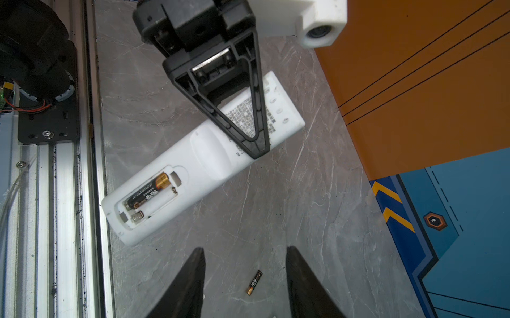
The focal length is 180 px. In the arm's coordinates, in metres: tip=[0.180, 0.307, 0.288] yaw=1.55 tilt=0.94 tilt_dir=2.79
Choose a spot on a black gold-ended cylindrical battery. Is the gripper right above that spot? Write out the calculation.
Black gold-ended cylindrical battery: pixel (160, 182)
Where the gripper would land: (186, 241)
Gap right in the picture ≈ -0.050 m
Gap up in the picture ≈ 0.047 m
Picture right, in the arm's axes = (cos(yaw), sin(yaw)) = (cos(1.55), sin(1.55)) = (0.021, 1.000)
Picture up, in the arm's axes = (-sin(yaw), cos(yaw)) = (-1.000, 0.021)
Move = gap right · picture right + gap up · picture up = -0.050 · (0.021, 1.000) + 0.047 · (-1.000, 0.021) = (-0.048, -0.049) m
Target = tip + move = (0.180, 0.307) + (-0.048, -0.049) = (0.132, 0.258) m
Length of the move = √((-0.048)² + (-0.049)²) = 0.069 m
Lined up (within 0.02 m)? 0.069 ≥ 0.02, so no
